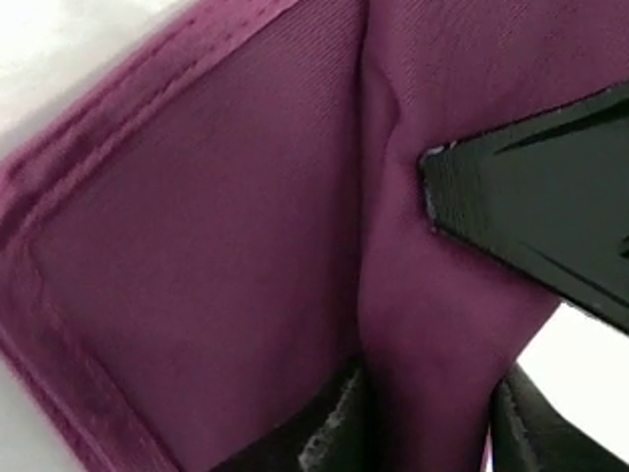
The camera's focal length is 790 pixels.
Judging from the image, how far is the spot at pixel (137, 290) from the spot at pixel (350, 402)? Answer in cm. 3.5 centimeters
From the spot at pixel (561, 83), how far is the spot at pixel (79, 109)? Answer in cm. 7.6 centimeters
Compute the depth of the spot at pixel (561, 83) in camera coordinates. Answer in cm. 13.0 centimeters
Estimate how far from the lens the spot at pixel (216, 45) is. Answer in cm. 11.6 centimeters
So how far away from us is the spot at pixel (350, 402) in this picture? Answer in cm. 11.5 centimeters
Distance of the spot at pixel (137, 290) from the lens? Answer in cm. 12.0 centimeters
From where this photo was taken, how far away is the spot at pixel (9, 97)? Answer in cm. 10.1 centimeters
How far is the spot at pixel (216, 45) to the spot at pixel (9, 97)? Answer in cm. 2.9 centimeters
